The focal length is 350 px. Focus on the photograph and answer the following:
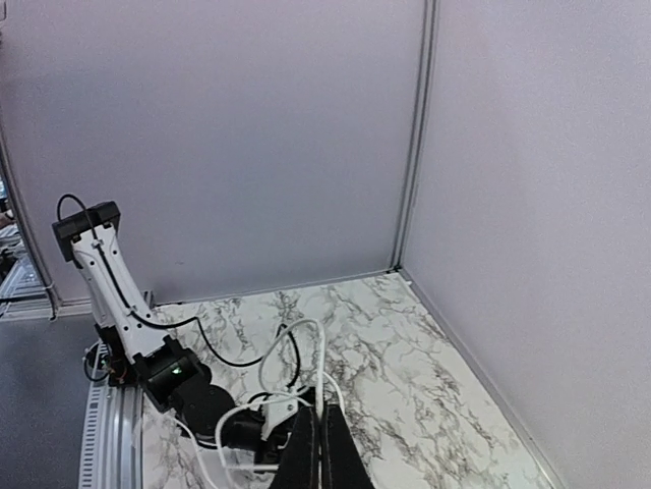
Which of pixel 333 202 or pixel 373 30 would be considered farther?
pixel 333 202

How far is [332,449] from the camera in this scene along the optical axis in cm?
7.0

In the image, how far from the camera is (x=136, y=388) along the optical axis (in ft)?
2.05

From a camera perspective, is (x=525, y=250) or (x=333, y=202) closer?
(x=525, y=250)

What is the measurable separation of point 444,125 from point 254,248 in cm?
57.4

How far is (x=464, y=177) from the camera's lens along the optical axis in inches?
28.84

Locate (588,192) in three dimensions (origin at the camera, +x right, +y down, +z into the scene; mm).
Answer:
(420, -77, 428)

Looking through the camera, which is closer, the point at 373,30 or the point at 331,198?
the point at 373,30

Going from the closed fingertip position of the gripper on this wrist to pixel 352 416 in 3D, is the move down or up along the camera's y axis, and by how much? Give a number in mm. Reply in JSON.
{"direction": "down", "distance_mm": 281}

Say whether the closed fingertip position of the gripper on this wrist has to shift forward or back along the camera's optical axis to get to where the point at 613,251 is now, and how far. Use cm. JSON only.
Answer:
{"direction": "forward", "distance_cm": 29.7}

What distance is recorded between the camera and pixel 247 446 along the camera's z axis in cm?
38.3

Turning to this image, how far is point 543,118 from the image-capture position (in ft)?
1.61

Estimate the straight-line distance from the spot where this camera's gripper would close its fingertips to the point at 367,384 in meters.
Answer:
0.64

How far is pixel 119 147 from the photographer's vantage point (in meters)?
0.69

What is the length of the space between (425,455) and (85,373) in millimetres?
725

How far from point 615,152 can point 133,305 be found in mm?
692

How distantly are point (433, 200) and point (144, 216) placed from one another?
725 millimetres

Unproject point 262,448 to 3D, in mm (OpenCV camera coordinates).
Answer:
(-68, 257, 383)

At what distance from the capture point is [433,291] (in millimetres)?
900

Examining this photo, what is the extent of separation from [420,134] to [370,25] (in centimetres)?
31.2

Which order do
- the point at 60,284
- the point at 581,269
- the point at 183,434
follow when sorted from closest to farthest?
1. the point at 183,434
2. the point at 581,269
3. the point at 60,284

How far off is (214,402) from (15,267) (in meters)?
1.13

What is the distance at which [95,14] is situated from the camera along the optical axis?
0.52 meters

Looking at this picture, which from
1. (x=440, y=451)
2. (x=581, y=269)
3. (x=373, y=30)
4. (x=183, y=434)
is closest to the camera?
(x=183, y=434)

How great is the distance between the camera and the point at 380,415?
0.62m

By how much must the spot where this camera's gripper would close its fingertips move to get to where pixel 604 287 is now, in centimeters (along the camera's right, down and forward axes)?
(44.0, 1.9, 31.6)

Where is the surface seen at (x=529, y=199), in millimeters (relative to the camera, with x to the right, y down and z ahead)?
(384, -77, 553)
